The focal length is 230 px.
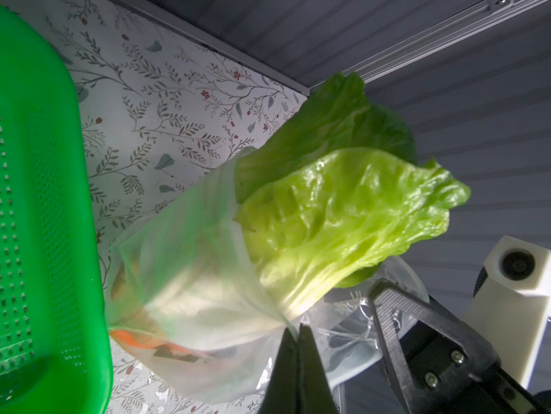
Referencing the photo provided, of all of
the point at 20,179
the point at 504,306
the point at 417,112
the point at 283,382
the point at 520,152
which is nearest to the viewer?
the point at 283,382

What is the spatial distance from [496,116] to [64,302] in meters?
0.699

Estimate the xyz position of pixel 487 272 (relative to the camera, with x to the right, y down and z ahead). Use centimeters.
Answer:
(16.4, 4.7, 16.5)

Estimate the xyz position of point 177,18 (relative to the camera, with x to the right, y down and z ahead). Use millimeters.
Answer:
(-167, -302, 416)

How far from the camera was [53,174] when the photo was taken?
24.5 cm

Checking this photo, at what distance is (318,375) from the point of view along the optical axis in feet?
0.219

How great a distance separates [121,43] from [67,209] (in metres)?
0.246

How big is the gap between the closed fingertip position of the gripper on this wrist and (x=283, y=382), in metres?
0.029

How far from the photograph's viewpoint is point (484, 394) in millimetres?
131

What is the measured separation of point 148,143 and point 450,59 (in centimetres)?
59.7

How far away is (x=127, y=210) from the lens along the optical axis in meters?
0.341

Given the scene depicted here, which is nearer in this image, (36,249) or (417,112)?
(36,249)

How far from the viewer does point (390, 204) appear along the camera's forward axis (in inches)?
3.48

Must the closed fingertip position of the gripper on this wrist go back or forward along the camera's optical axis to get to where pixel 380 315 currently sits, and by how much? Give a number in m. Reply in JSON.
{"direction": "forward", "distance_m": 0.041}

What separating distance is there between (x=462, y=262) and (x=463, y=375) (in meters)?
0.424

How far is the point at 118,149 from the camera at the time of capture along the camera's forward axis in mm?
339

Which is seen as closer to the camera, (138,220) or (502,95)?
(138,220)

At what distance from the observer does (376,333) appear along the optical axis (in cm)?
15.0

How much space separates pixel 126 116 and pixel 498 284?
0.453 metres

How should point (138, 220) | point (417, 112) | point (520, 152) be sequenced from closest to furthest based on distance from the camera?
point (138, 220), point (520, 152), point (417, 112)

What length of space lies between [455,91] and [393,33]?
17.3 cm

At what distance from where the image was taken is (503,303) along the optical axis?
0.152 m

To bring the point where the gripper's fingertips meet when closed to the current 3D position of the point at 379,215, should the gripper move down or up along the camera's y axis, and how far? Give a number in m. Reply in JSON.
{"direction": "up", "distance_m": 0.048}

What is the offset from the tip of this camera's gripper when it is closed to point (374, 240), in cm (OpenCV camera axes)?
(3.5, -3.8, 0.3)

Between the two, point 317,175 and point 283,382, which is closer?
point 283,382

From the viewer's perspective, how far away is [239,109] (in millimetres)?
482

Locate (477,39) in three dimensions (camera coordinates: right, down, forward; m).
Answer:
(0.399, -0.309, 0.423)
